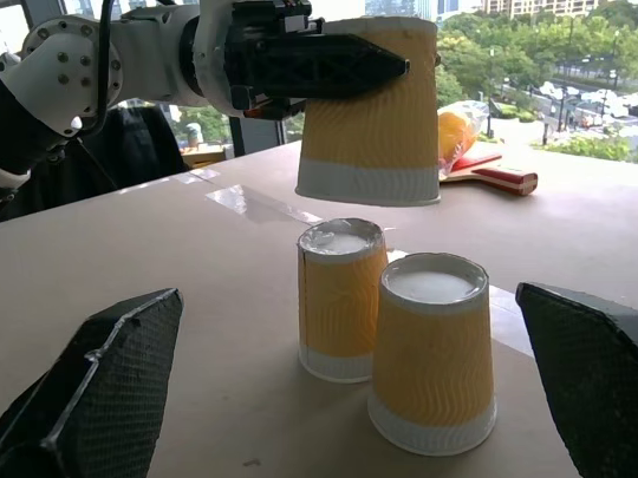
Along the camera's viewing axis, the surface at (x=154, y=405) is 0.083 metres out.
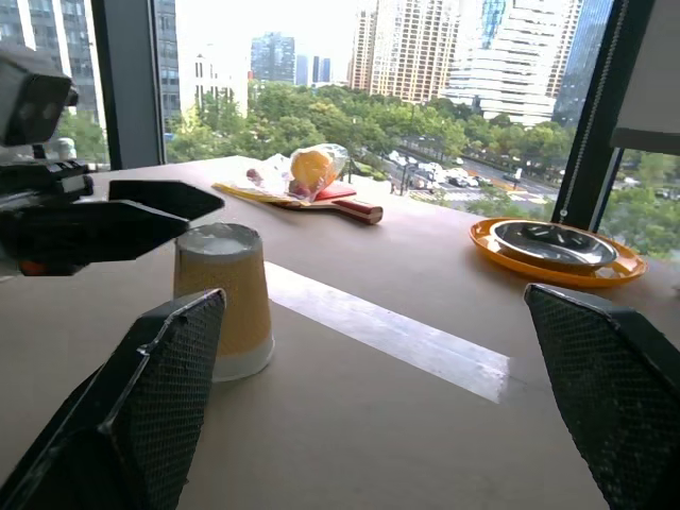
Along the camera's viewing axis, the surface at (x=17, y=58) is 0.202 metres out.
